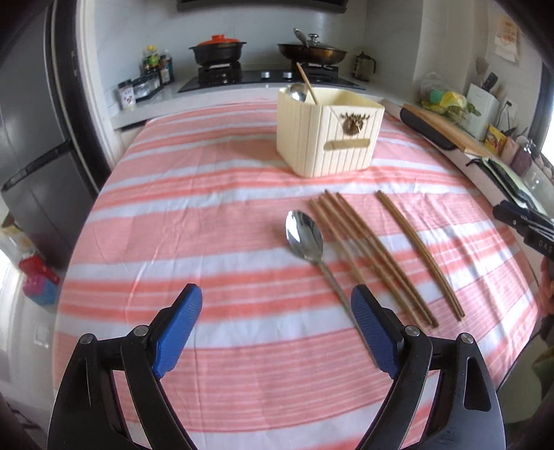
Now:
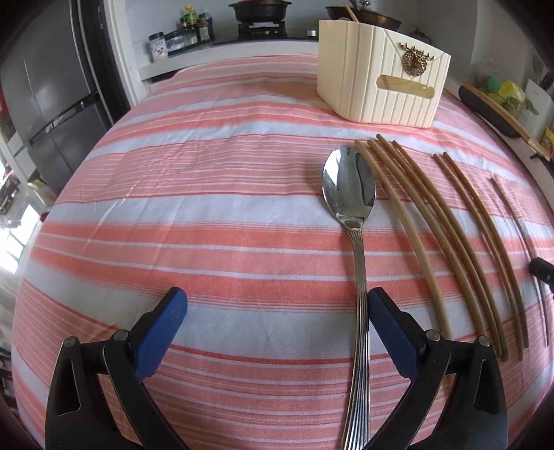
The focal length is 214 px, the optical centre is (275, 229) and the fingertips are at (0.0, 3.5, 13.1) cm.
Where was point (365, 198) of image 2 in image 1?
[318, 244]
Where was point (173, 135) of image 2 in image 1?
[173, 202]
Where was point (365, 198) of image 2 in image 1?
[318, 243]
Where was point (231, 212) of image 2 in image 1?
[239, 263]
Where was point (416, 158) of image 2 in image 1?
[355, 201]
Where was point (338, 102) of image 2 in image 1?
[295, 164]
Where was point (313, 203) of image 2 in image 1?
[287, 251]
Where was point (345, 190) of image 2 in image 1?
[304, 241]
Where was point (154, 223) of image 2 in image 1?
[187, 277]
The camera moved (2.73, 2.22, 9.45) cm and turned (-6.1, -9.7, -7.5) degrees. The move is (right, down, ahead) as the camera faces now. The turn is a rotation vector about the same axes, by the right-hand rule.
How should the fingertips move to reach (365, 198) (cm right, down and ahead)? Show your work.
Match in image 1: (318, 244)
Lens distortion: small
With the camera's turn undone = (318, 244) rotated by (6.1, 9.7, 7.5) degrees = (356, 230)
Parallax in y = 230 − 198 = 32 px
Pixels from centre = 230 − 229 = 1 px
Depth = (focal length × move down − pixels from centre × move ahead) ÷ parallax = (214 × 2.22 − 1 × 9.45) ÷ 32 = (475.08 − 9.45) ÷ 32 = 465.63 ÷ 32 = 14.6 cm
Right of the camera ≈ 6.6 cm
Down from the camera ≈ -2.2 cm
From the fingertips = (right, down, depth) − fingertips = (6.6, -2.2, 14.6) − (0.0, 3.5, 13.1) = (6.6, -5.7, 1.5) cm
Between the fingers? no
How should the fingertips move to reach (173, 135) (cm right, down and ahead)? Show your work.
Match in image 1: (173, 202)
Lens distortion: too large to triangulate
Depth ≈ 21.5 cm
Right of the camera ≈ -12.0 cm
Down from the camera ≈ -11.1 cm
From the fingertips = (right, down, depth) − fingertips = (-12.0, -11.1, 21.5) − (0.0, 3.5, 13.1) = (-12.0, -14.6, 8.4) cm
Between the fingers? no
